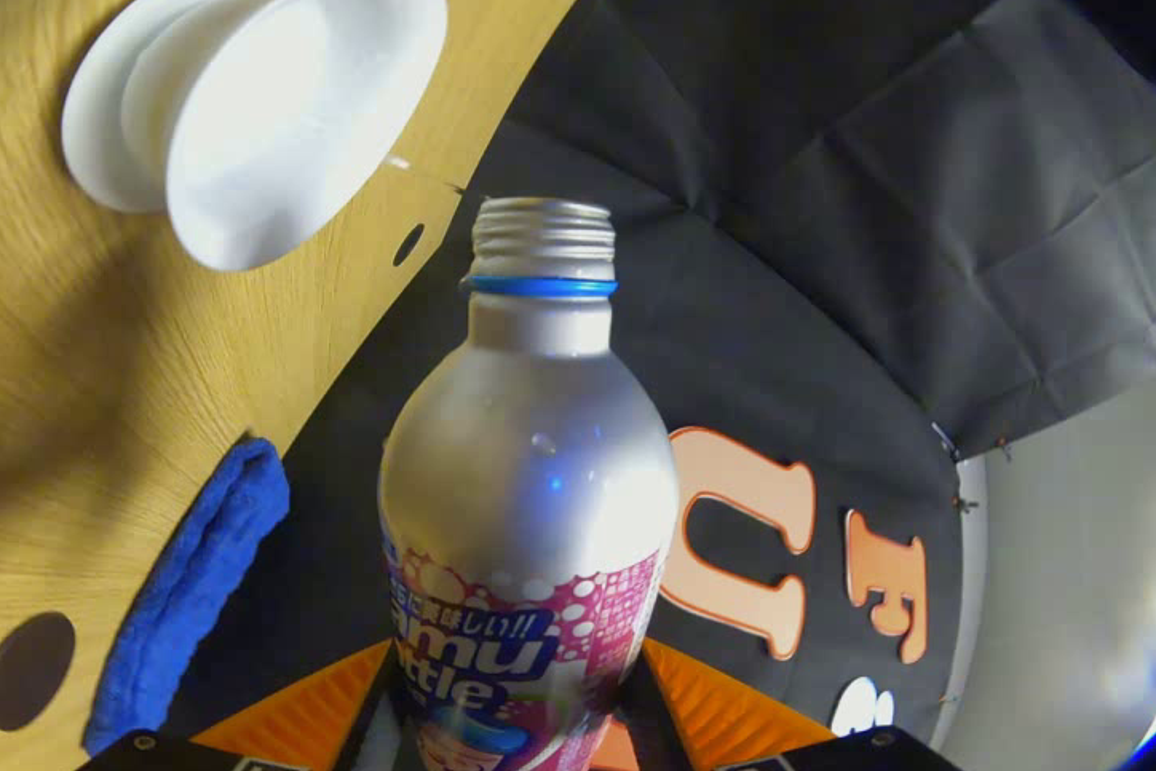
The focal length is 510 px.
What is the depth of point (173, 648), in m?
0.236
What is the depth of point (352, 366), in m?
0.508
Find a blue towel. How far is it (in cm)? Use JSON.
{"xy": [238, 508], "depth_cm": 28.3}
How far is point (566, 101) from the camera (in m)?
0.576
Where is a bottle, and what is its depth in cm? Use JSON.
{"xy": [529, 457], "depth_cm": 7.9}
